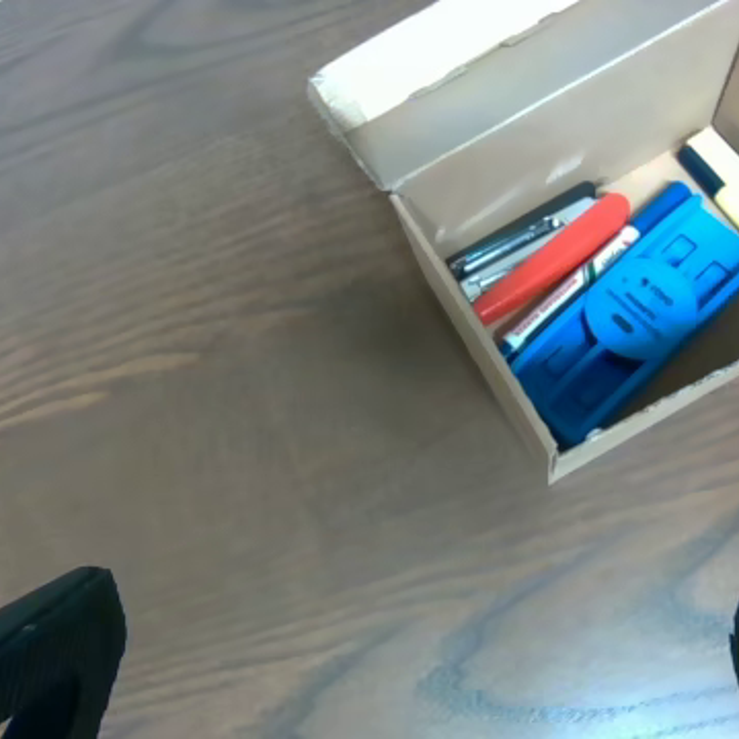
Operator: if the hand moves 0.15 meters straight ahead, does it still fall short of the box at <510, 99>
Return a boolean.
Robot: True
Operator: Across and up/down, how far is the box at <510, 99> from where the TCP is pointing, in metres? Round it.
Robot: 0.04 meters to the right; 0.05 meters up.
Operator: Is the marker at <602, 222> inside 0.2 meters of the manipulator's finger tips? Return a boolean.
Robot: False
